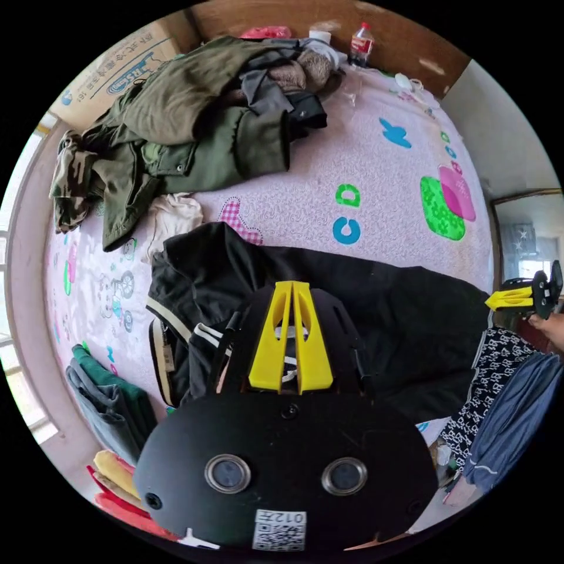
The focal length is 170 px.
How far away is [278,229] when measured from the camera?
0.777 ft

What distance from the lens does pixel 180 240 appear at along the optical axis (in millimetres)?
169

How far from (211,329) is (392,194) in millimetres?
372

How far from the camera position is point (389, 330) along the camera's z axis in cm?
22.3

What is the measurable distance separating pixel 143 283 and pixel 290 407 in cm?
35.0

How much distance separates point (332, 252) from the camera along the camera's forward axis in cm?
23.3

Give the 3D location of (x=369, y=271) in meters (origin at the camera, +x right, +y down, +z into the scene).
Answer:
(0.124, -0.022, 0.223)

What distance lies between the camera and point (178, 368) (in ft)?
0.81

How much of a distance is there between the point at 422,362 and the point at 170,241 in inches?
17.07

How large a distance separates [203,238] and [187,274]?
2.31 inches

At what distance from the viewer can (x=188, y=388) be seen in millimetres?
247

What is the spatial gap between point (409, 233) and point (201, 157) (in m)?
0.38

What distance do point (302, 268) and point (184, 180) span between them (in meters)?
0.26

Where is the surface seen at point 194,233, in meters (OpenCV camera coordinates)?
(-0.111, -0.064, 0.178)

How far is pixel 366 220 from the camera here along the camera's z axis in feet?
0.75

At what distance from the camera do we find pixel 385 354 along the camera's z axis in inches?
8.78

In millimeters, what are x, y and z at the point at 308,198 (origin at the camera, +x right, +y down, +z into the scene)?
(36, -136, 233)

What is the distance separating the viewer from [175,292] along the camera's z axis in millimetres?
235
